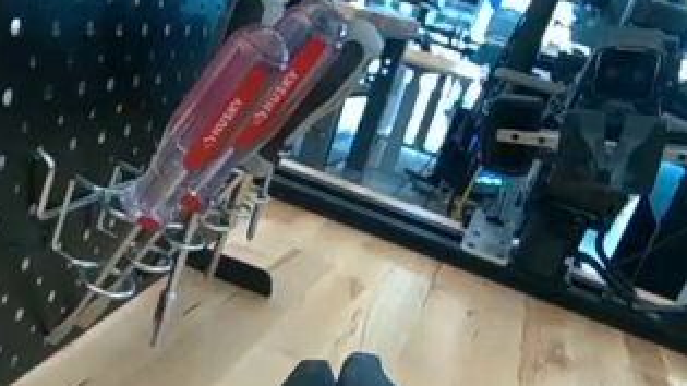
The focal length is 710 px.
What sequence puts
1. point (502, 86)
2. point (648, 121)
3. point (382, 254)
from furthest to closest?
point (382, 254) → point (502, 86) → point (648, 121)

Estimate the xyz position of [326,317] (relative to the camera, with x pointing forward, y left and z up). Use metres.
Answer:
(0.541, 0.014, -0.096)

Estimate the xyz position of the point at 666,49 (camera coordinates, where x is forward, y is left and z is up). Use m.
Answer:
(0.568, -0.240, 0.106)

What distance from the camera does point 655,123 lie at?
54.2 centimetres

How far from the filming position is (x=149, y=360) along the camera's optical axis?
410 mm

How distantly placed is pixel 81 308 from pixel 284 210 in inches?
16.74

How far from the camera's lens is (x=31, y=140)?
0.291 metres

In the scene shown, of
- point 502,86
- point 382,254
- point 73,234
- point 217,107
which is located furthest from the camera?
point 382,254

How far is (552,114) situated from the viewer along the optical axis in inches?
24.04

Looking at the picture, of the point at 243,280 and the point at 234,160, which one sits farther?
the point at 243,280

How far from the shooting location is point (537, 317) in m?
0.689

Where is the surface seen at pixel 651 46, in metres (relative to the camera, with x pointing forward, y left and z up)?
(0.556, -0.224, 0.105)

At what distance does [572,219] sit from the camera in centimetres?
73.8

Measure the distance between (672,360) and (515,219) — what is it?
0.680 feet

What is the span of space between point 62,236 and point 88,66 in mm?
83

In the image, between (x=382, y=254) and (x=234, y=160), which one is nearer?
(x=234, y=160)

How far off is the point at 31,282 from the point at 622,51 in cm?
45.4

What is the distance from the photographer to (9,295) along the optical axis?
30.9 centimetres

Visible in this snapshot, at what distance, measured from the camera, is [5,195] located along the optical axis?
0.286 metres

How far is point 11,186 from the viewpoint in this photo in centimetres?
28.7

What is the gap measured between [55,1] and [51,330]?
0.559 feet

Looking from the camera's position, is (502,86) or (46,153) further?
(502,86)

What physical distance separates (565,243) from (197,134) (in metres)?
0.546
